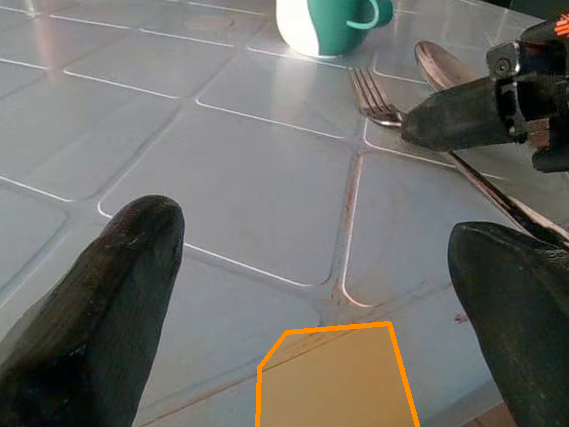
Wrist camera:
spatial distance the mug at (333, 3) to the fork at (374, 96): 7.6cm
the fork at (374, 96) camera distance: 27.3cm
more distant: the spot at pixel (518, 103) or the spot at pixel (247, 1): the spot at pixel (247, 1)
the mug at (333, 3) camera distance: 28.8cm
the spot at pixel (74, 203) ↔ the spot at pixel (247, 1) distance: 37.0cm
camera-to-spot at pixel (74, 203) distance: 17.7cm
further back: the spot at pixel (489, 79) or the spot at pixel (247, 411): the spot at pixel (489, 79)
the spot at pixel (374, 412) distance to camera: 11.6cm
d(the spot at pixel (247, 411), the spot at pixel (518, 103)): 14.3cm
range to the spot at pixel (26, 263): 15.0cm
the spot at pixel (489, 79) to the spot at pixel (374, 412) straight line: 13.1cm
